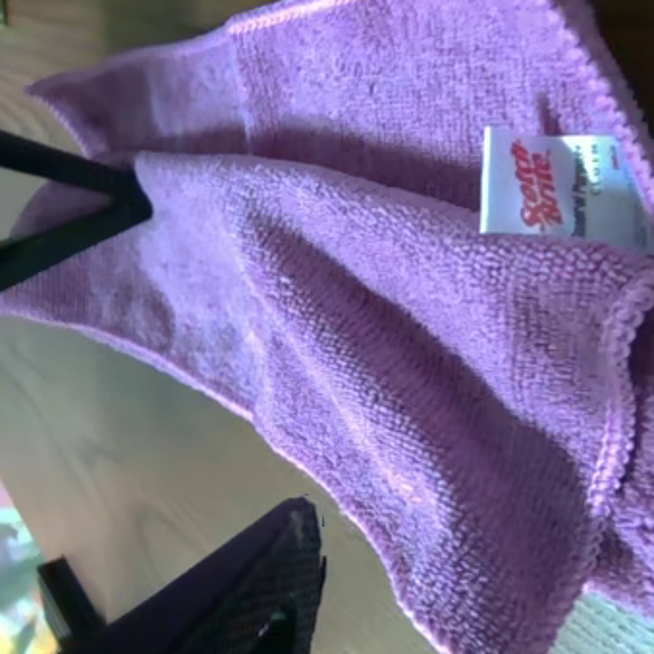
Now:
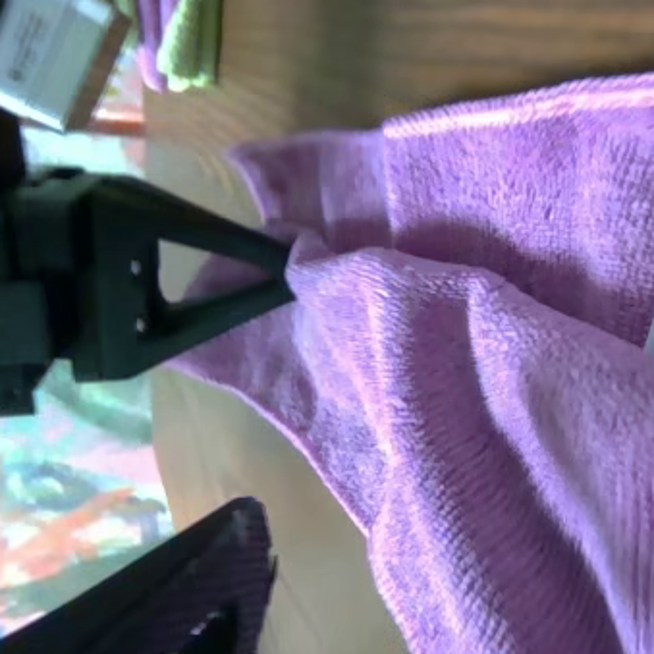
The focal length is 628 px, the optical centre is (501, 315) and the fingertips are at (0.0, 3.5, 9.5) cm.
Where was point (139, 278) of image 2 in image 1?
out of view
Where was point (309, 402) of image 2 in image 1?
[166, 321]
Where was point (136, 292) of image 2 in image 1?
out of view
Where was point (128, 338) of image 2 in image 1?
out of view
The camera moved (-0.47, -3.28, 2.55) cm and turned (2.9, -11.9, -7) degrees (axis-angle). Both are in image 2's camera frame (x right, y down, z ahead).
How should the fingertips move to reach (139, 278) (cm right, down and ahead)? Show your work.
Match in image 1: out of view, so can't triangulate
Estimated depth ≈ 21.8 cm
Right of the camera = (x - centre x) · depth / focal length = (139 - 501) · 21.8 / 628 = -12.6 cm
Down from the camera = (y - centre y) · depth / focal length = (278 - 315) · 21.8 / 628 = -1.3 cm
From the fingertips = (right, down, depth) - fingertips = (-12.6, -1.3, 21.8) - (0.0, 3.5, 9.5) = (-12.6, -4.8, 12.3) cm
Between the fingers? no
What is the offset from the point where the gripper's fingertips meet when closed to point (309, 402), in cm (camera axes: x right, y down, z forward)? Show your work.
Match in image 1: (166, 321)
Lens distortion: small
Without the rotation = (166, 321) rotated by (-2.9, 11.9, 7) degrees = (318, 321)
Parallax in y = 321 - 402 = -81 px
Pixels from centre = 321 - 315 = 6 px
Depth = (focal length · move down - pixels from centre · move ahead) / parallax = (628 · (-3.28) - 6 · 2.55) / (-81) = (-2059.84 - 15.3) / (-81) = -2075.14 / (-81) = 25.6 cm
Right of the camera = (x - centre x) · depth / focal length = (309 - 501) · 25.6 / 628 = -7.8 cm
Down from the camera = (y - centre y) · depth / focal length = (402 - 315) · 25.6 / 628 = 3.5 cm
From the fingertips = (right, down, depth) - fingertips = (-7.8, 3.5, 25.6) - (0.0, 3.5, 9.5) = (-7.8, 0.0, 16.1) cm
Between the fingers? no
